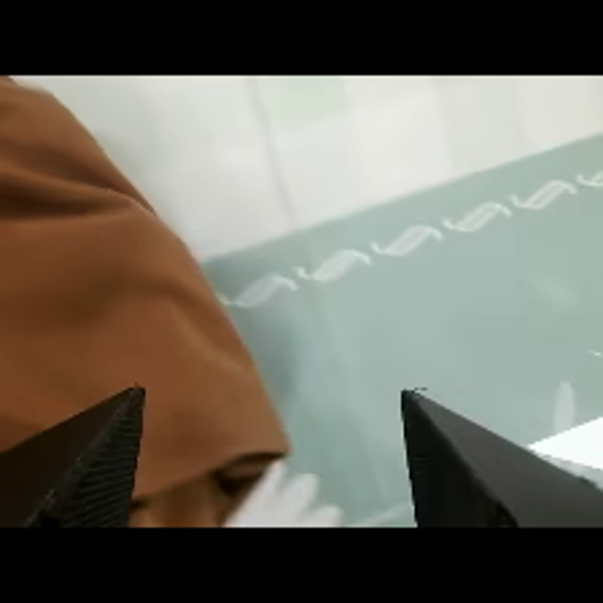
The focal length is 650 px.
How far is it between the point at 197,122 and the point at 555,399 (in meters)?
0.207

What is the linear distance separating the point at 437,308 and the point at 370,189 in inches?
2.38

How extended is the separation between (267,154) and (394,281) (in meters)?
0.076

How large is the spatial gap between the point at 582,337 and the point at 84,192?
23.1cm

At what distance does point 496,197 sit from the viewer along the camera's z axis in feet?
0.923

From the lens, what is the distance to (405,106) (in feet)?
0.864

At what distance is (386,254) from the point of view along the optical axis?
273mm

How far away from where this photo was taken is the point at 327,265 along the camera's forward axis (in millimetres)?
268

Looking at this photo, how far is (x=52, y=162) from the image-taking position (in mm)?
225

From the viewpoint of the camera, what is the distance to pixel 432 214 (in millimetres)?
275

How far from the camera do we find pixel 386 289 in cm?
27.6

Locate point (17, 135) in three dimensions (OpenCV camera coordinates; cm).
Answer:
(-9.0, -6.0, 22.1)

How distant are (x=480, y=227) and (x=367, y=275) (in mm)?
56

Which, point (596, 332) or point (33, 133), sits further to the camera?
point (596, 332)

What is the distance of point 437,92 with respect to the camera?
10.46 inches

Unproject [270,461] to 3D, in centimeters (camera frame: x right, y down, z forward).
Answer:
(-0.4, 6.1, 26.4)

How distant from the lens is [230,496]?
26.4 cm

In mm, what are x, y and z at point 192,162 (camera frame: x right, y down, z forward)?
(-34, -57, 247)

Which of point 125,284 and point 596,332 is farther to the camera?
point 596,332

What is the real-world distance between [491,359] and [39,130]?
21.0cm
